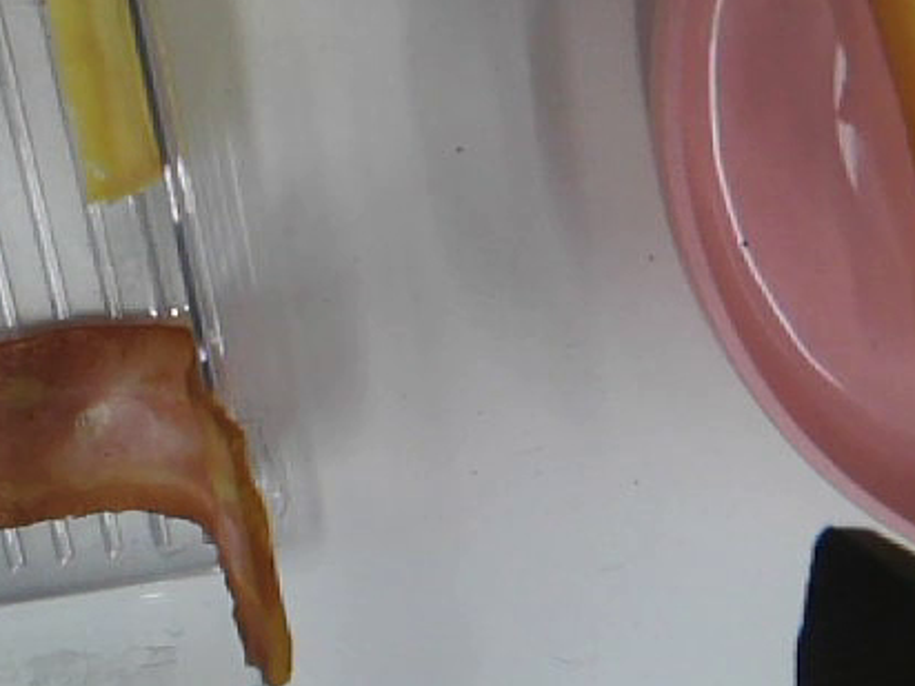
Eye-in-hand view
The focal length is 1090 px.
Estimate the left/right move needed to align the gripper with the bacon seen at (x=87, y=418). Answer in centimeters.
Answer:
Around 5.8 cm to the left.
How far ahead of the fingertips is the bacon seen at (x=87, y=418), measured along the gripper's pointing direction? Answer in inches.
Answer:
Roughly 4.4 in.
